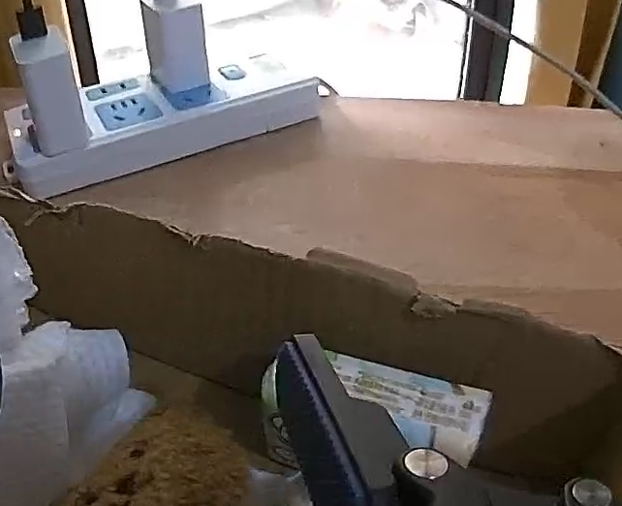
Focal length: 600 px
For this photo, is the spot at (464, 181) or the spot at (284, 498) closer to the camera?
the spot at (284, 498)
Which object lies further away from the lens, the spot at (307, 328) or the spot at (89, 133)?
the spot at (89, 133)
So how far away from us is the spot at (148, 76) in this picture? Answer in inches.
14.0 inches
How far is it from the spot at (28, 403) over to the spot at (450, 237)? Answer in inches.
8.4 inches
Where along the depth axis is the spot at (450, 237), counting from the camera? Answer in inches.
11.6 inches
